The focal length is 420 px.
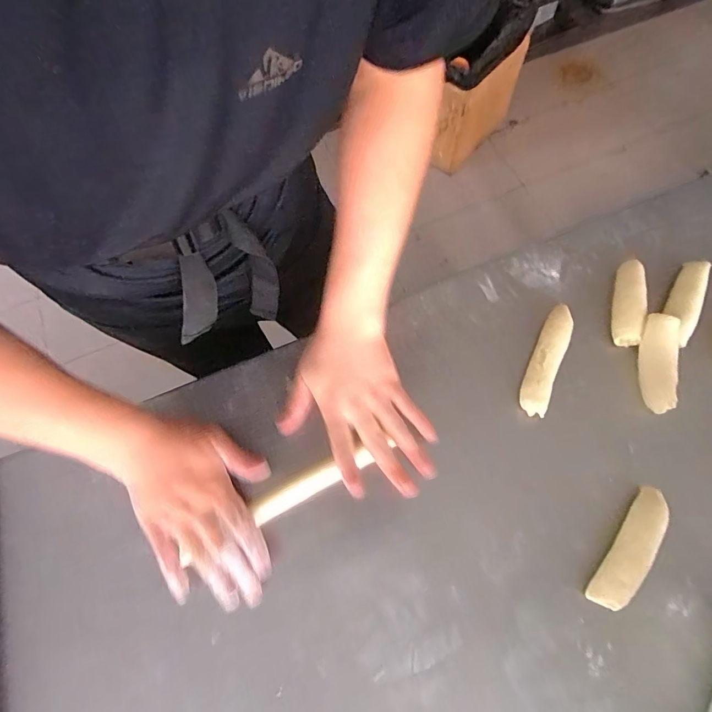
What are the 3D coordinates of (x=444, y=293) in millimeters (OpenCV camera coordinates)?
(113, -80, 541)

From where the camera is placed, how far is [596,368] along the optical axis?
48.9cm

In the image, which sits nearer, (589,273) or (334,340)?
(334,340)

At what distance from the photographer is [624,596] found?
1.256 ft

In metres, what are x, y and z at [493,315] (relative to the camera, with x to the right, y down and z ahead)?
(0.171, -0.050, 0.527)

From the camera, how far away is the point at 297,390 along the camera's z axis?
0.472 meters

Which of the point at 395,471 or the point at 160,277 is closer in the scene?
the point at 160,277

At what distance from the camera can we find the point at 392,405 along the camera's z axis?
1.494 feet

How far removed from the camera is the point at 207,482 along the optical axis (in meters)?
0.426

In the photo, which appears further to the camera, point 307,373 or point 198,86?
point 307,373

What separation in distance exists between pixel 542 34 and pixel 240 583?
2692mm

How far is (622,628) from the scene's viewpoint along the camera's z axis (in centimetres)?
39.2

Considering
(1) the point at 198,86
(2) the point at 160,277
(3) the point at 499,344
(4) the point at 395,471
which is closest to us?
(1) the point at 198,86

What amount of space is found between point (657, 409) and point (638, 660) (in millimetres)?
241

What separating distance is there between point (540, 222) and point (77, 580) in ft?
5.336

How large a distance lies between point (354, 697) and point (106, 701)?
23.5cm

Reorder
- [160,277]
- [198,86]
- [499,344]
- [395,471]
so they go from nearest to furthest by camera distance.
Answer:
[198,86] < [160,277] < [395,471] < [499,344]

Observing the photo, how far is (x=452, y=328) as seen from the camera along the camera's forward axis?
523 millimetres

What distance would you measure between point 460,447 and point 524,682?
0.214 meters

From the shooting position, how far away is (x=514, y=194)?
1.519 meters

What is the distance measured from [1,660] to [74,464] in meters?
0.190

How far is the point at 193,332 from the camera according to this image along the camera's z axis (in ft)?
1.379

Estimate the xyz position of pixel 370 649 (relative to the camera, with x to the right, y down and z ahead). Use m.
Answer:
(0.014, 0.272, 0.393)
